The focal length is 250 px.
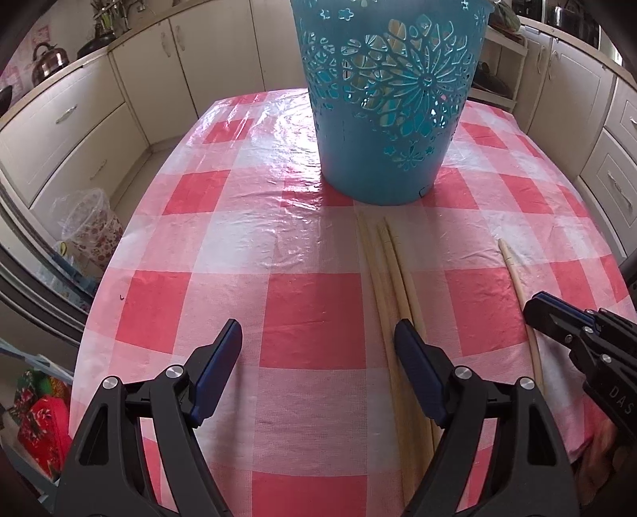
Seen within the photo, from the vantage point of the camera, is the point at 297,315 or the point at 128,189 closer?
the point at 297,315

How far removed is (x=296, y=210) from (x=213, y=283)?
79mm

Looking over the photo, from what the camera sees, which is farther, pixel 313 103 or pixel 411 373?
pixel 313 103

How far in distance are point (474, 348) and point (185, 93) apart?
4.430ft

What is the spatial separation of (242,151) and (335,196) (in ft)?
0.393

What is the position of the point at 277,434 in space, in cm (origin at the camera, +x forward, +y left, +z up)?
(9.5, 1.9, -8.5)

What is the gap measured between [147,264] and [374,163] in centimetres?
17.8

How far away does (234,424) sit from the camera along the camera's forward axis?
0.097 m

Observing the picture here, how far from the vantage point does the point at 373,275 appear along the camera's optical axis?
0.471 ft

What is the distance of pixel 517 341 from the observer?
0.353ft

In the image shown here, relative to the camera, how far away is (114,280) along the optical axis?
145 millimetres

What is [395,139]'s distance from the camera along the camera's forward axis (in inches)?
4.92

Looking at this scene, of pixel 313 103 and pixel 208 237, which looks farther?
pixel 208 237

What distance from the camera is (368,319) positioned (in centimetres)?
12.8

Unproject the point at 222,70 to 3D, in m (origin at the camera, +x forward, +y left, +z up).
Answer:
(0.799, 0.425, 0.849)

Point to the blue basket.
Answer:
(390, 100)

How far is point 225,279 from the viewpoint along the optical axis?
5.76 inches

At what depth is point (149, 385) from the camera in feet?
0.215
